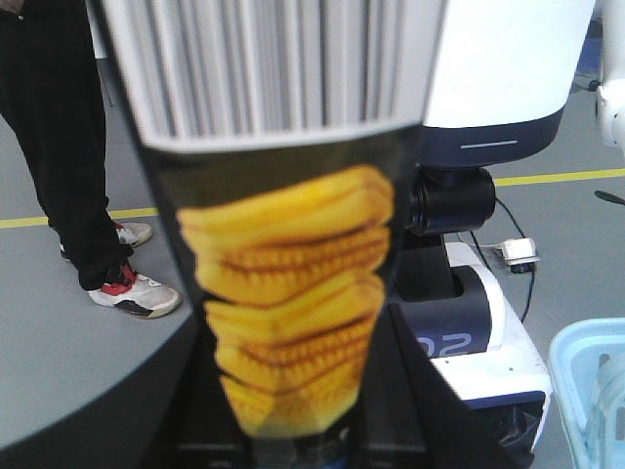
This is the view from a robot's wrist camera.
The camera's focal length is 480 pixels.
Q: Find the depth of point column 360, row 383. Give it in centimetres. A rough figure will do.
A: about 9 cm
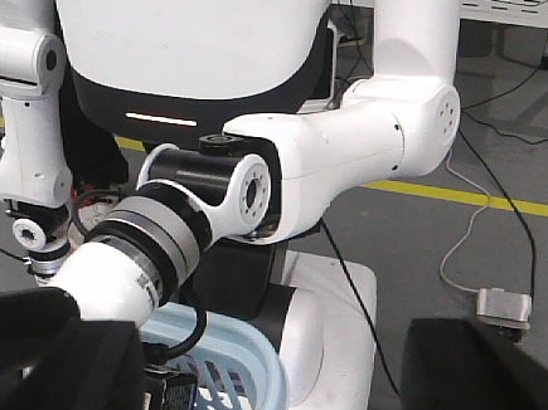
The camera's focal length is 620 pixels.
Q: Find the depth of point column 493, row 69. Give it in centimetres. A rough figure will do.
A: about 263 cm
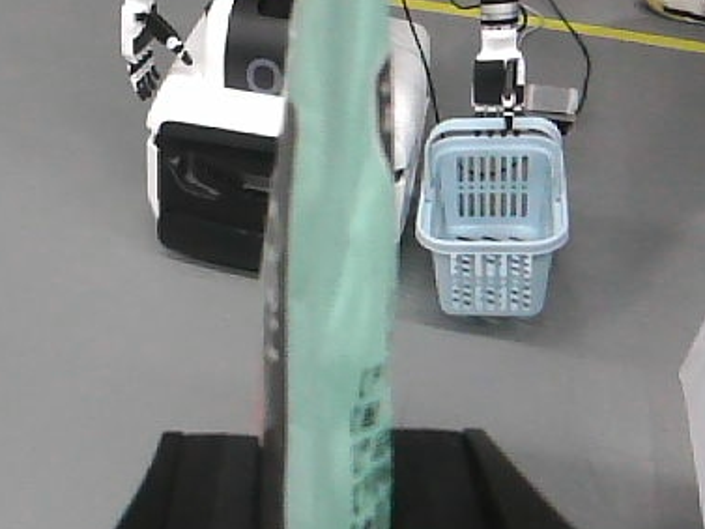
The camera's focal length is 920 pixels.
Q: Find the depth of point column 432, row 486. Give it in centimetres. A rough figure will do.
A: about 10 cm
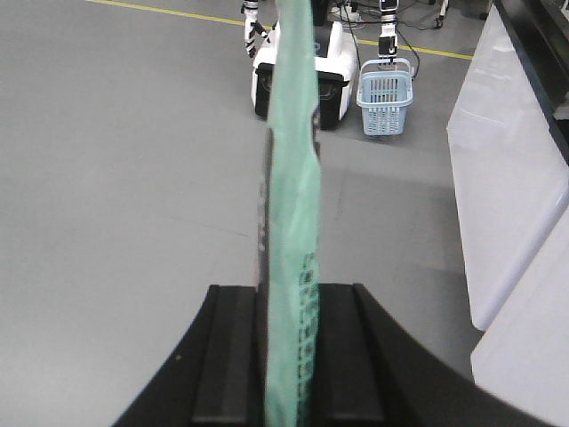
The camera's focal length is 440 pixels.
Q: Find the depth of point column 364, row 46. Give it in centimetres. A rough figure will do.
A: about 297 cm
